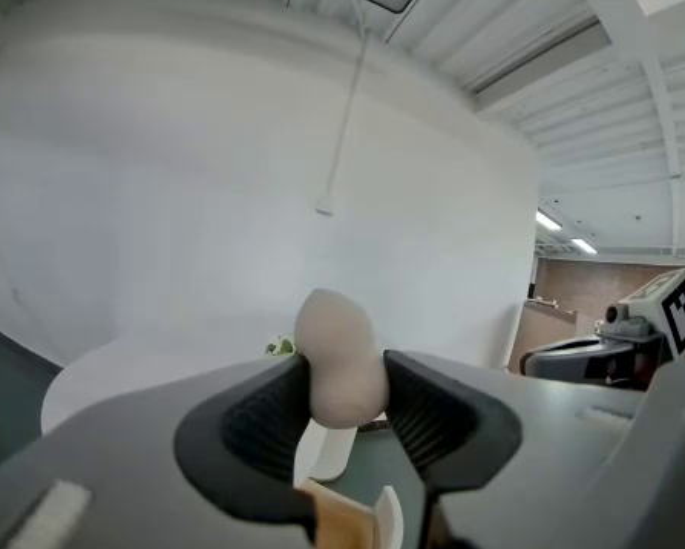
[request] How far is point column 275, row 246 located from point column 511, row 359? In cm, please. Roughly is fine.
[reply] Roughly 210 cm.
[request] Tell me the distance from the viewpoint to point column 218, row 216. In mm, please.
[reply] It's 1029 mm away.
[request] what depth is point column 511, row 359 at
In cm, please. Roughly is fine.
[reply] Approximately 172 cm.
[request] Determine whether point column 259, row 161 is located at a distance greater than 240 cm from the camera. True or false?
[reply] false
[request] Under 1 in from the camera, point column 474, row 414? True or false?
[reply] false
